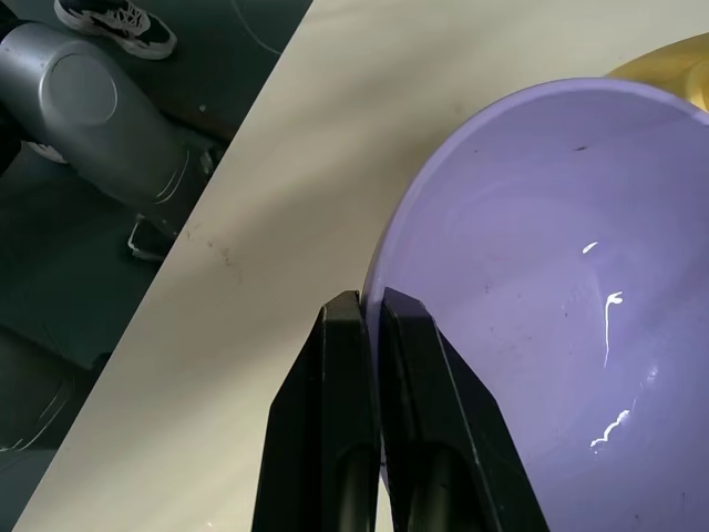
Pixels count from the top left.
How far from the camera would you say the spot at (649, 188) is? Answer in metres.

It's 0.126 m away.

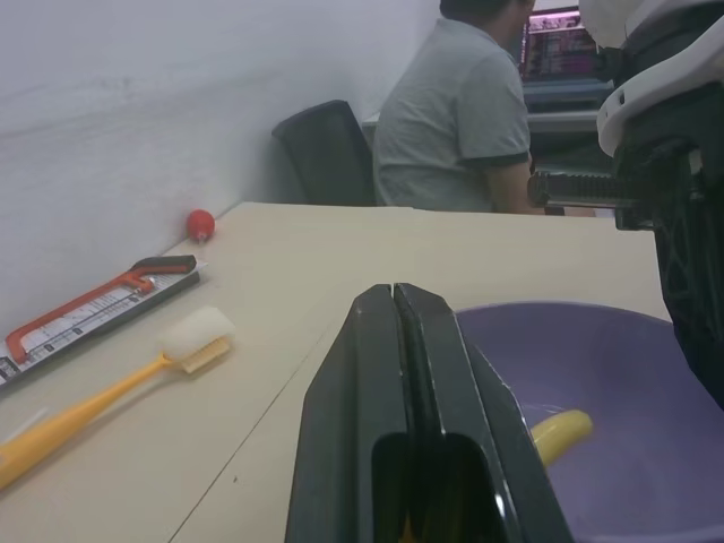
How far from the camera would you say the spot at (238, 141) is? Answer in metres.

It's 0.836 m away.

